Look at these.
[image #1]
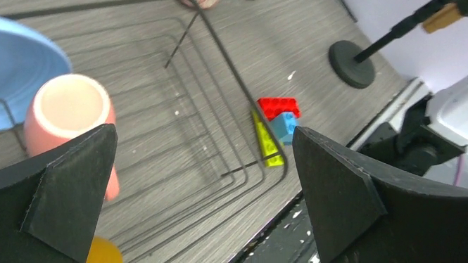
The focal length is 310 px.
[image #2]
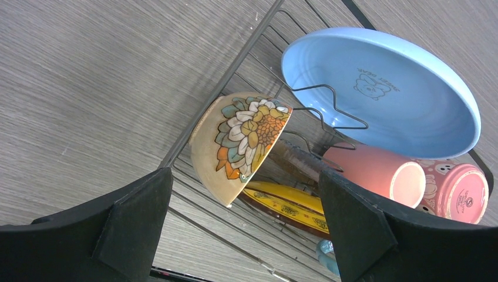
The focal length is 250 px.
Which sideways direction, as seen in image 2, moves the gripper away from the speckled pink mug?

Left

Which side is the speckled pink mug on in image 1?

Left

